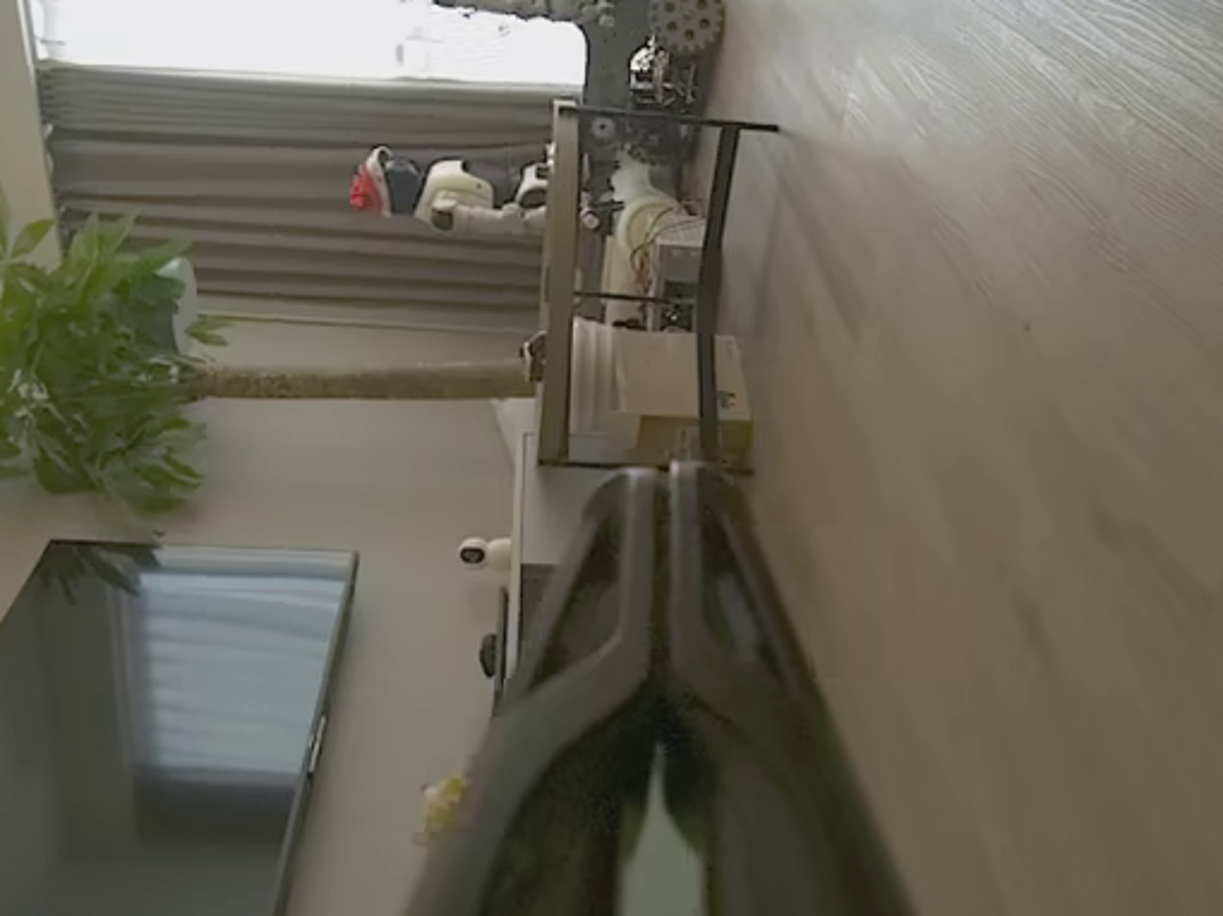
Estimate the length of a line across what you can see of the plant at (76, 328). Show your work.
Actual size ≈ 80.2 cm
Edges: (63, 494), (86, 216)
Size in pixels = √((86 − 63)² + (494 − 216)²) = 279 px
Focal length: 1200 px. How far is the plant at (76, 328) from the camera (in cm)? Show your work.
Distance from the camera = focal length × actual size ÷ size in pixels = 1200 × 80.2 ÷ 279 = 344.9 cm
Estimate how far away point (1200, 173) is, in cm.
91.5
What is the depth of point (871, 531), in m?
1.792
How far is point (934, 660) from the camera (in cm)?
150.5
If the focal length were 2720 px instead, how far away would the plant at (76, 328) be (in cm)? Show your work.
Distance from the camera = focal length × actual size ÷ size in pixels = 2720 × 80.2 ÷ 279 = 781.9 cm
